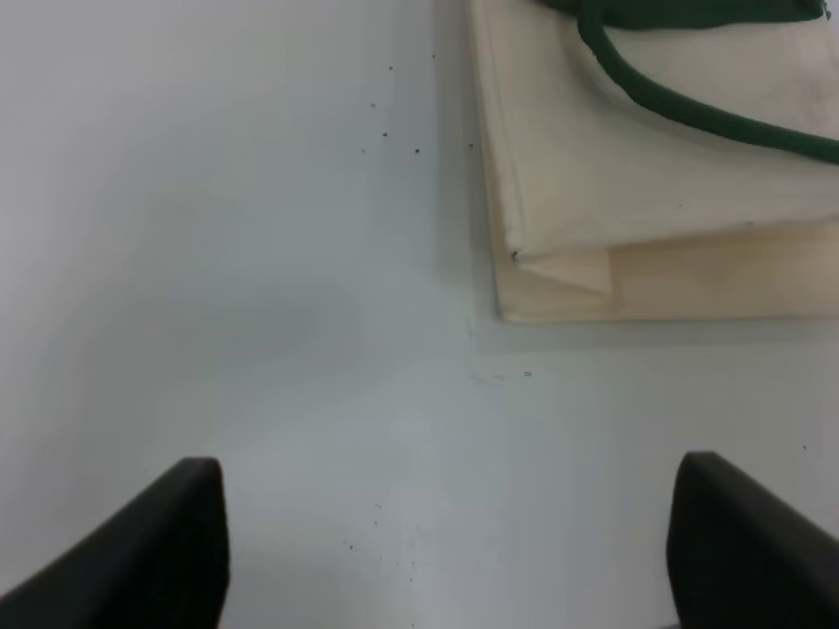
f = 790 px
The straight-line distance between the gripper tips and the white linen bag at (656, 184) is 26.9 cm.
